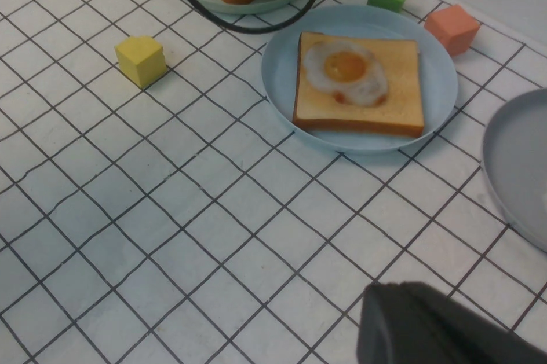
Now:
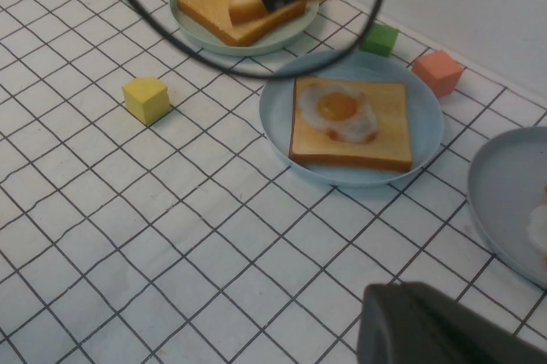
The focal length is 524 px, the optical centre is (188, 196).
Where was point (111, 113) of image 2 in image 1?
[104, 75]
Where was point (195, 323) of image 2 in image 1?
[194, 298]
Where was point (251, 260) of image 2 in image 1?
[253, 232]
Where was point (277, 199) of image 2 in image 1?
[280, 167]
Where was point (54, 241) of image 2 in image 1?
[47, 213]
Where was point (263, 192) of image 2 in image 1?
[266, 160]
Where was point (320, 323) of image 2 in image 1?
[324, 298]
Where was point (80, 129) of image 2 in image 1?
[72, 93]
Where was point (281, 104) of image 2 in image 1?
[285, 64]
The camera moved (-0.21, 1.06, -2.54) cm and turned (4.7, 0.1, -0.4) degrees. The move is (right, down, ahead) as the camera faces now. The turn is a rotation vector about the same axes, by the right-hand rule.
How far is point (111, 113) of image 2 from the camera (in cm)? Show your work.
Same point in image 1: (104, 75)
Lens distortion: small
Without the rotation = (104, 75) rotated by (-4.7, -0.1, 0.4) degrees = (105, 119)
Parallax in x = 105 - 111 = -6 px, too small to triangulate
Depth by eye ≈ 59.0 cm
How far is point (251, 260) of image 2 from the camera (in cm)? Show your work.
Same point in image 1: (253, 232)
Lens distortion: small
Without the rotation = (253, 232) rotated by (-4.7, -0.1, 0.4) degrees = (252, 276)
Parallax in y = 276 - 260 = 16 px
Pixels from centre = 276 - 196 = 80 px
Depth = (focal length · move down - pixels from centre · move ahead) / parallax = (524 · 1.06 - 80 · (-2.54)) / 16 = (555.44 - (-203.2)) / 16 = 758.64 / 16 = 47.4 cm
